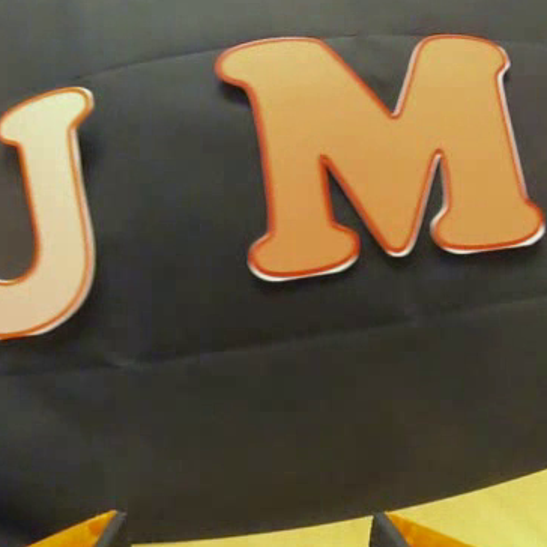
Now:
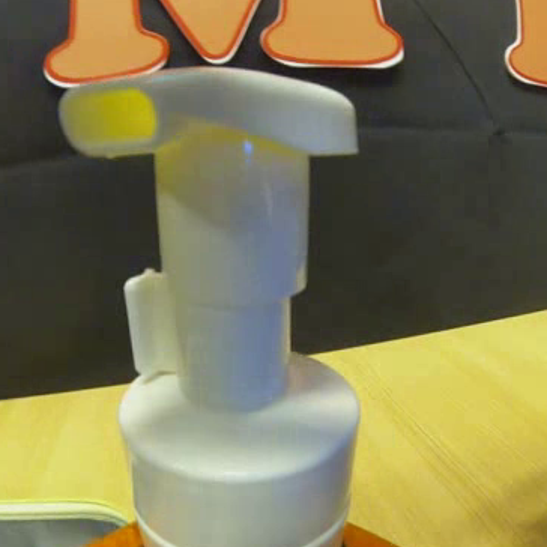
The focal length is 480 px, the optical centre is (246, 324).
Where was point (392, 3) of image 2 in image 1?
[530, 175]
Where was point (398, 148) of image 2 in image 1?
[544, 313]
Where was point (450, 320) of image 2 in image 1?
out of view
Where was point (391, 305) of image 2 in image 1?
[537, 446]
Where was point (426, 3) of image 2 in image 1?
out of view
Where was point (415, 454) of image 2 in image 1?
out of view
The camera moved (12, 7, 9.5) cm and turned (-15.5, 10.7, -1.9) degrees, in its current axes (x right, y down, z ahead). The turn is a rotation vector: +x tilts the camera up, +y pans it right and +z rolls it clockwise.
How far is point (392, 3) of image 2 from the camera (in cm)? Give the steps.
Match in image 1: (530, 175)
Lens distortion: too large to triangulate
Estimated depth ≈ 43.2 cm
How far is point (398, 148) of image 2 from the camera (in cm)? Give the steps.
Match in image 1: (544, 313)
Lens distortion: too large to triangulate
Estimated depth ≈ 52.7 cm
